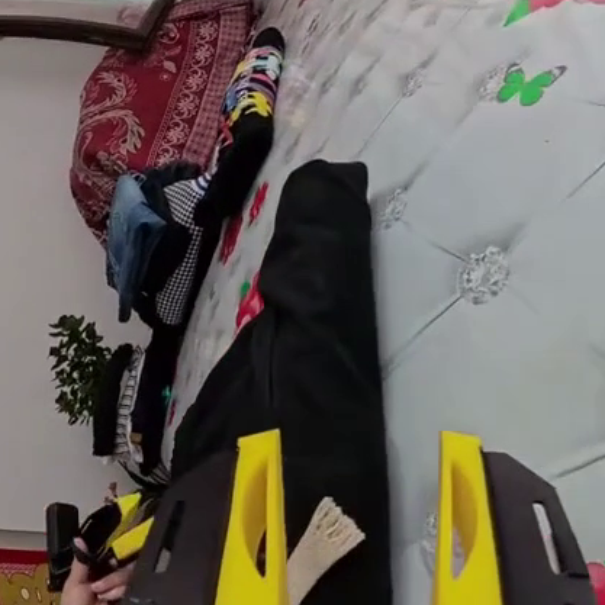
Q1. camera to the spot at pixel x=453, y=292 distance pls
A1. ~22.5cm.

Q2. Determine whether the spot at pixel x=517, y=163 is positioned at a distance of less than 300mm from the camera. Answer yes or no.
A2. Yes.

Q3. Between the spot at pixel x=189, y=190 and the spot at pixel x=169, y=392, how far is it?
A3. ~59.6cm.

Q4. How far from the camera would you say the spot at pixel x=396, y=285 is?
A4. ~27.8cm.

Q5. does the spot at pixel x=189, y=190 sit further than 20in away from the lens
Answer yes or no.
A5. Yes.

